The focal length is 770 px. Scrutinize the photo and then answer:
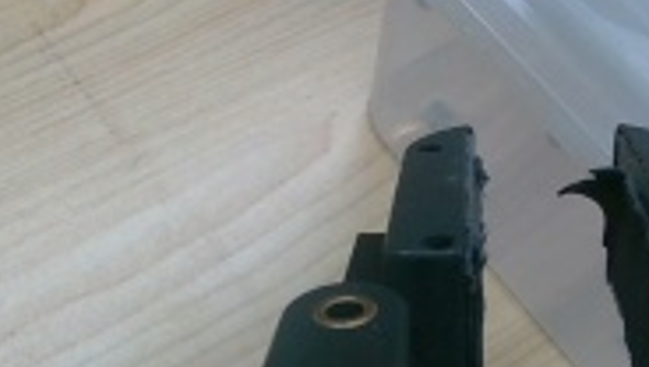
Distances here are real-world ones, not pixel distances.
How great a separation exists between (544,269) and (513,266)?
1.4cm

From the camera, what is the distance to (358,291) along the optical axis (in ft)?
0.261

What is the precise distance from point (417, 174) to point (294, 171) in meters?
0.192

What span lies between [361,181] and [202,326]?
0.077 metres

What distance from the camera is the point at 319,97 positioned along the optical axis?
12.25 inches

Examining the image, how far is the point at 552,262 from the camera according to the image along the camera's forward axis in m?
0.253

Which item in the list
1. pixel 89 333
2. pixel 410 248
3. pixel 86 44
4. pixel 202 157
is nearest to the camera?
pixel 410 248

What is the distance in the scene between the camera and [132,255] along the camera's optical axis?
274 mm

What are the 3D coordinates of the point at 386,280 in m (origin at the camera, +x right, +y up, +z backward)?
(0.007, -0.011, -0.084)

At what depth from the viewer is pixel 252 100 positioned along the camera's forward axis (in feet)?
1.010

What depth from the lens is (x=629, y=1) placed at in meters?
0.173

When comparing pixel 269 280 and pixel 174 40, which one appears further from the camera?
pixel 174 40

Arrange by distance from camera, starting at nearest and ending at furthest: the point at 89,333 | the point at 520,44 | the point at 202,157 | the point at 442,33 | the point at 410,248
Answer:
the point at 410,248 < the point at 520,44 < the point at 442,33 < the point at 89,333 < the point at 202,157

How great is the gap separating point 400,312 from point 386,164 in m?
0.223

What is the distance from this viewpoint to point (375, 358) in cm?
7.0

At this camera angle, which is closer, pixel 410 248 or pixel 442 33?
pixel 410 248

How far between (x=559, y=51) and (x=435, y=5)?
0.140 ft

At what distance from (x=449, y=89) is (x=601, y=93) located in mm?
73

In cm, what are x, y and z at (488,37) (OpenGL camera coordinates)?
(4.4, 3.9, -20.3)

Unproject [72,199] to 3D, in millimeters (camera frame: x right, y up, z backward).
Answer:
(-83, -6, -283)

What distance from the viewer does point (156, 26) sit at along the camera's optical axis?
0.323m

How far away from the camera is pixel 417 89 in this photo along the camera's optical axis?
0.872ft

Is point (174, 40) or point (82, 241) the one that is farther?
point (174, 40)
